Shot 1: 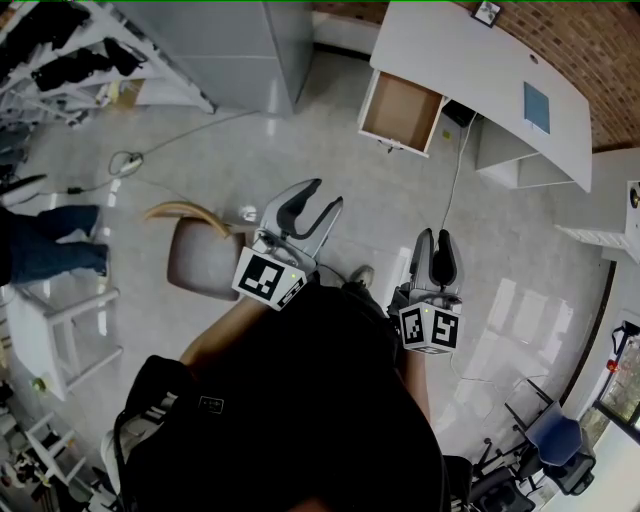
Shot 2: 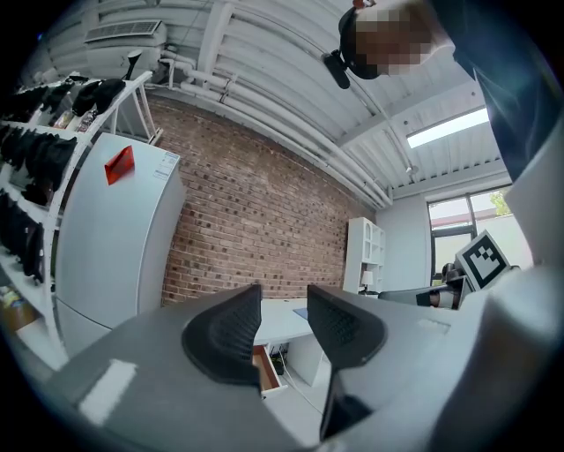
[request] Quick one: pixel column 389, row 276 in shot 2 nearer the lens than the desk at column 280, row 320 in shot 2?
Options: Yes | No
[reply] No
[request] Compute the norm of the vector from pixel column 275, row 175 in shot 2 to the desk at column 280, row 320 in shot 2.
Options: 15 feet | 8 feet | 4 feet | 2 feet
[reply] 4 feet
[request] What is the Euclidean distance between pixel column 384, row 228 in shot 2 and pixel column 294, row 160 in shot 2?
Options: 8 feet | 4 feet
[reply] 8 feet
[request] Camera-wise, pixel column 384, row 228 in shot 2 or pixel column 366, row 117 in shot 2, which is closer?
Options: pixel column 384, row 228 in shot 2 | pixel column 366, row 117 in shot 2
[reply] pixel column 366, row 117 in shot 2
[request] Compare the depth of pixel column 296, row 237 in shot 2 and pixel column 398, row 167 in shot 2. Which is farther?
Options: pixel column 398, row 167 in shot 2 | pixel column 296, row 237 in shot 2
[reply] pixel column 398, row 167 in shot 2
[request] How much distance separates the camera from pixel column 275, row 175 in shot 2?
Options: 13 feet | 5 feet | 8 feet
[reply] 5 feet
